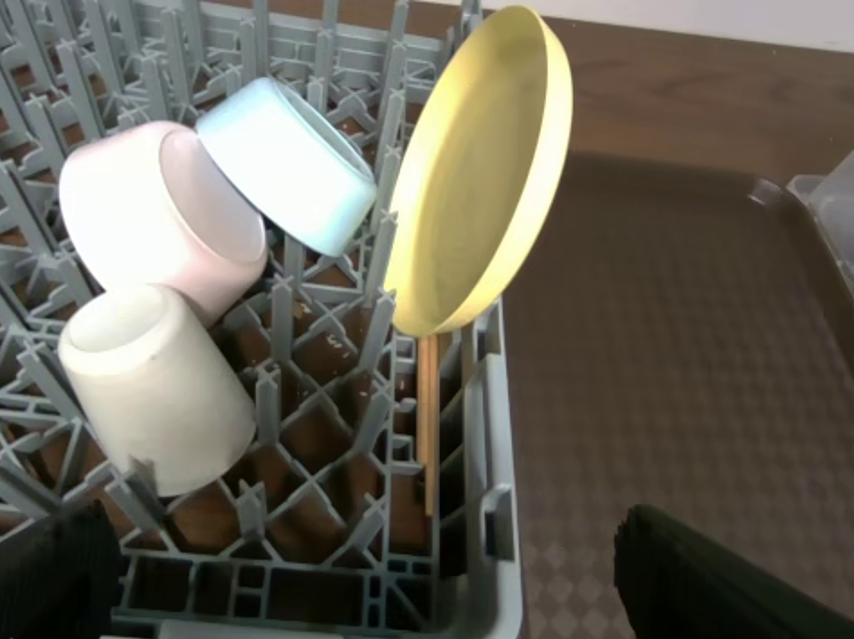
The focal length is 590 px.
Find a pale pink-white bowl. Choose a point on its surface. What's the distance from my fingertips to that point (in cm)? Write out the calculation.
Where the fingertips would meet: at (361, 532), depth: about 9.5 cm
Pale pink-white bowl: at (164, 225), depth: about 27.8 cm
Forward = object depth - fingertip depth = 27.8 - 9.5 = 18.3 cm
Right of the fingertips: about -9.5 cm
Down from the fingertips: about -8.1 cm
Distance = sqrt(forward^2 + right^2 + down^2) = sqrt(18.3^2 + (-9.5)^2 + (-8.1)^2) = 22.2 cm
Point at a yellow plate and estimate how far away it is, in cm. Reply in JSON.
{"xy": [483, 161], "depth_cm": 35.0}
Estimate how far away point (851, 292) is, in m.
0.454
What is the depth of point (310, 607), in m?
0.306
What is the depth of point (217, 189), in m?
0.317
